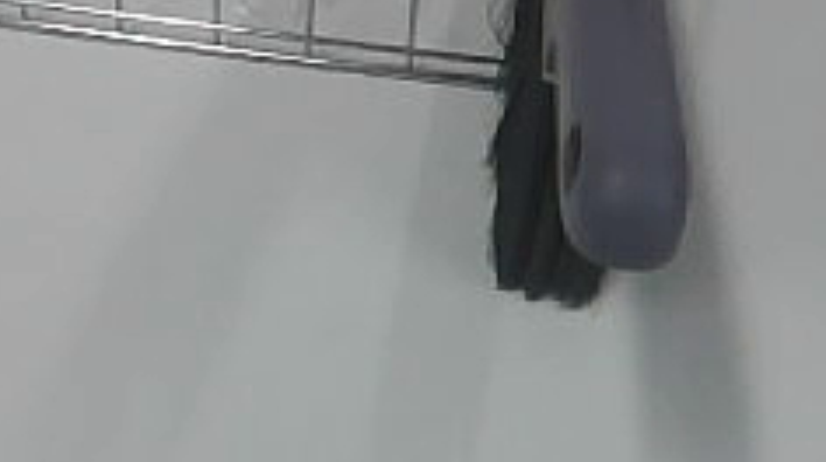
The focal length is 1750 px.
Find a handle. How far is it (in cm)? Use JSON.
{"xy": [624, 166], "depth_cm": 38.3}
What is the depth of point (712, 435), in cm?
51.7
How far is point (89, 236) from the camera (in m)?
0.568
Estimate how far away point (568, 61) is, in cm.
42.0
